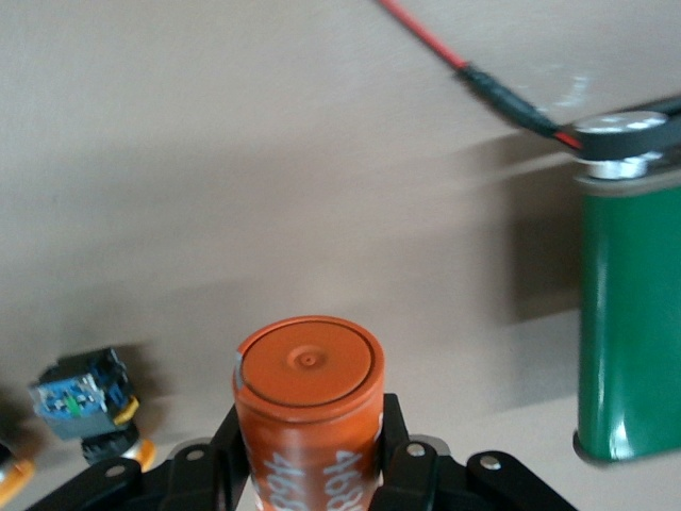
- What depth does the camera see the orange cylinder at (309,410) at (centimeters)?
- About 11 centimeters from the camera.
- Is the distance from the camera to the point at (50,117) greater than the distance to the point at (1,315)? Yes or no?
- no
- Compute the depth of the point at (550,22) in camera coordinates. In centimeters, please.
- Looks like 19 centimeters.
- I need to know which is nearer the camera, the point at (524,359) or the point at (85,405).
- The point at (85,405) is the nearer one.
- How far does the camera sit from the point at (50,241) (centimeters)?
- Roughly 21 centimeters from the viewpoint.
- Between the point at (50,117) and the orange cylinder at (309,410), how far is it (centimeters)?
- It's about 19 centimeters.
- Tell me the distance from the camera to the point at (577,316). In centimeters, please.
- Around 26 centimeters.
